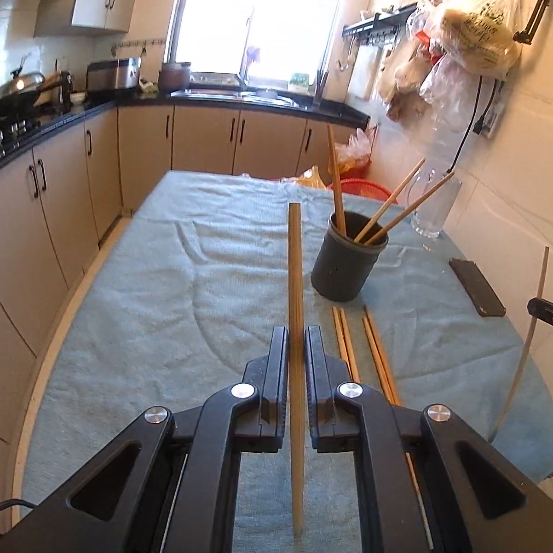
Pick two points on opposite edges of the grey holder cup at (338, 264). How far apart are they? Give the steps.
True size ≈ 12.4 cm
Opposite edges: (322, 295), (366, 217)
Size in pixels = √((366 - 322)² + (295 - 217)²) = 90 px
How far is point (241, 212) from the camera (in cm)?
52.0
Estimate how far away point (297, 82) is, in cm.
173.7
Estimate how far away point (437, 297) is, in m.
0.442
